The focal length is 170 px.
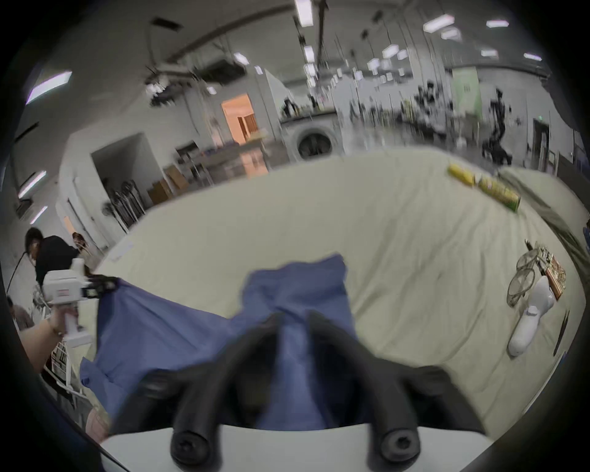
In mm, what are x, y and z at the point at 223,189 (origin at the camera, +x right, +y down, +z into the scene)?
(-378, -248, 846)

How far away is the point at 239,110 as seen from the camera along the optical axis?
5.271 metres

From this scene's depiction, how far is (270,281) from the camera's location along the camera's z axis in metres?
0.284

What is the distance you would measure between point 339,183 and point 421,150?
546mm

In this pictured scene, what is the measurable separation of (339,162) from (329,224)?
451mm

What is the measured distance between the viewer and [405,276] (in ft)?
0.745

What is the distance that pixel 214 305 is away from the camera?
0.280 meters

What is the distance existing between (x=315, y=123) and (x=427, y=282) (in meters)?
1.731

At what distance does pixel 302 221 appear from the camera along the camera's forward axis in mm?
408

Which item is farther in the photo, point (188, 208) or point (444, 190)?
point (188, 208)

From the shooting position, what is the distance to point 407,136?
342.7cm

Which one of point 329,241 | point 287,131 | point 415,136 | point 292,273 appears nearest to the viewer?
point 292,273

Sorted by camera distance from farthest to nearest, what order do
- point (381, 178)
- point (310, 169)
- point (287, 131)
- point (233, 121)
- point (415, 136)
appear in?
point (233, 121) > point (415, 136) > point (287, 131) > point (310, 169) > point (381, 178)

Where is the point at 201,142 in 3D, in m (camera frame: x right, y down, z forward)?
(-3.502, -3.490, 5.305)

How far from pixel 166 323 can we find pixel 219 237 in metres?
0.295

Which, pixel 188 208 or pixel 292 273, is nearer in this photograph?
pixel 292 273

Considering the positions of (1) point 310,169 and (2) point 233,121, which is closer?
(1) point 310,169

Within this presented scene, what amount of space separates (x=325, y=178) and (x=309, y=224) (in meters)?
0.264

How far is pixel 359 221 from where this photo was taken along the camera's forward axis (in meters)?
0.353

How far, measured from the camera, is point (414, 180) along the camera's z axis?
0.429 m

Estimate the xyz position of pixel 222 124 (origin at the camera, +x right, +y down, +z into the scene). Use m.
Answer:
(-2.818, -4.340, 5.493)

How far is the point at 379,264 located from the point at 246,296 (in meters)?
0.226

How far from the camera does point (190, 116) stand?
15.244 ft
